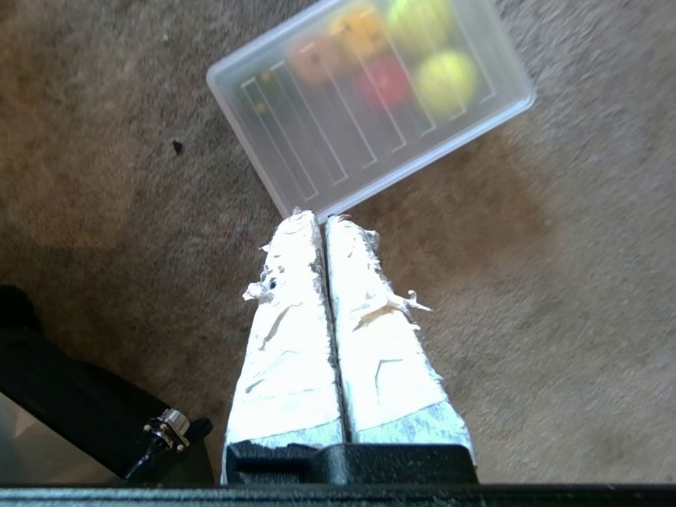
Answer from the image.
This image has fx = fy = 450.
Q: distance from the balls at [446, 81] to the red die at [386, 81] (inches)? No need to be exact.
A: 2in.
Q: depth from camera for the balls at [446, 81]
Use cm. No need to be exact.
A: 45cm.
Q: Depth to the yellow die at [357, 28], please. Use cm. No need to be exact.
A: 45cm.
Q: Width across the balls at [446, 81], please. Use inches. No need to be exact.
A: 2in.
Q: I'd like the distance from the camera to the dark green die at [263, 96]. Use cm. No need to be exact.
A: 45cm.
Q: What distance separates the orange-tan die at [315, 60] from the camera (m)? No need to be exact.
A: 0.45m.
